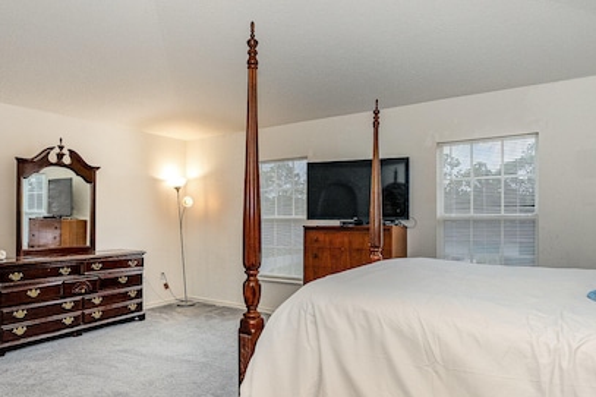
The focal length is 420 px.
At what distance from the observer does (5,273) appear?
369 centimetres

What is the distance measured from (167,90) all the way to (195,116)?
79 centimetres

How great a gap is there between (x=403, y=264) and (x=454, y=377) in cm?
123

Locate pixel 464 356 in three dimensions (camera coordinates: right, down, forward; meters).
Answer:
(0.58, 0.55, 1.44)

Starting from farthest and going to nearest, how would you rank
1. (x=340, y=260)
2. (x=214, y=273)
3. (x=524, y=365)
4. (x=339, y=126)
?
(x=214, y=273) → (x=339, y=126) → (x=340, y=260) → (x=524, y=365)

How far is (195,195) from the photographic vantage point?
5987 millimetres

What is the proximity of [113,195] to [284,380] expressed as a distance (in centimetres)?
420

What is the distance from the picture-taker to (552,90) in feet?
12.2

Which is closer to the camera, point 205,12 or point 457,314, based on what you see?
point 457,314

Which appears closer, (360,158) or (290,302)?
(290,302)

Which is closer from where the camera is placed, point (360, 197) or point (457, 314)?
point (457, 314)

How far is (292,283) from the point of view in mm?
5136

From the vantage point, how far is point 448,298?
1.63 meters

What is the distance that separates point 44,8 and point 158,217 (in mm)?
3302

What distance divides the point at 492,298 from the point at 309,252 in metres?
2.68

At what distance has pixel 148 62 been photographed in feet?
11.6

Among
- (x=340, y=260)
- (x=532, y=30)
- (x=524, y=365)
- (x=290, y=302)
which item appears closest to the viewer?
(x=524, y=365)

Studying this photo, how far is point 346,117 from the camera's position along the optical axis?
15.8 ft

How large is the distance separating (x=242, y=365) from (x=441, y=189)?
308 cm

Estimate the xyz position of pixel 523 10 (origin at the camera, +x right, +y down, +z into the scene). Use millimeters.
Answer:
(1419, -1172, 2739)

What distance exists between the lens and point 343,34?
308 centimetres

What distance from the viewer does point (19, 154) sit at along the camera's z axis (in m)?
4.35

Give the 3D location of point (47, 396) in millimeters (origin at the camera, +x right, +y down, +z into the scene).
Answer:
(-1671, 1323, 2730)
